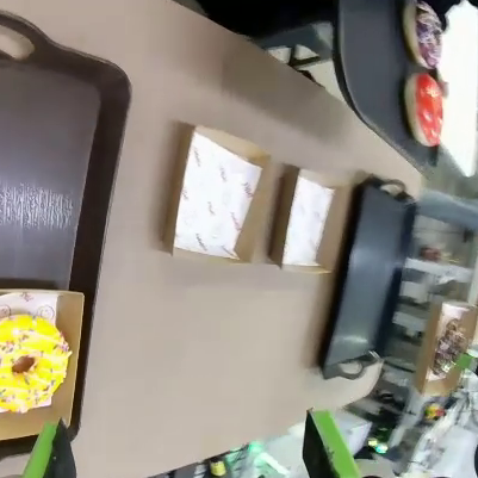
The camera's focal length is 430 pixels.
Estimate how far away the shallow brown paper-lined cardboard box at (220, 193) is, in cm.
51.5
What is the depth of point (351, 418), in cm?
236.8
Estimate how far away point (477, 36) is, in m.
1.26
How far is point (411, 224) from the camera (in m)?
0.91
